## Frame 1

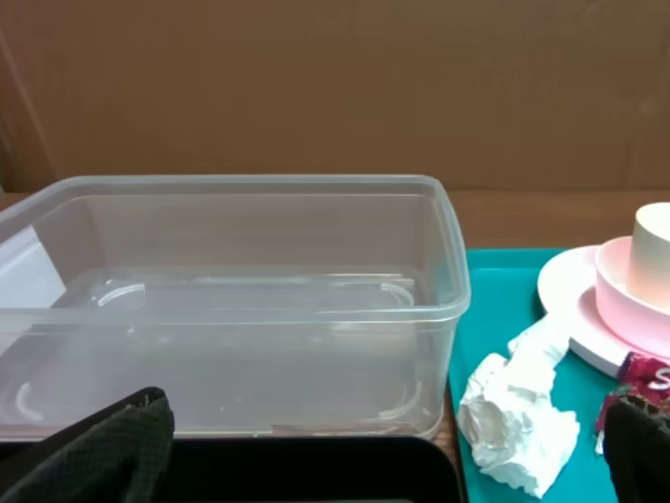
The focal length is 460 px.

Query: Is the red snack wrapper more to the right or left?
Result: right
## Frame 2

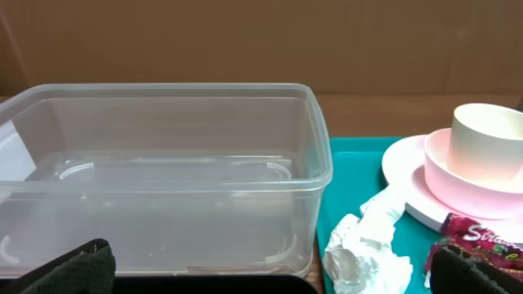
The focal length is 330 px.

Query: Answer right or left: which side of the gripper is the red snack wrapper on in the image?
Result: right
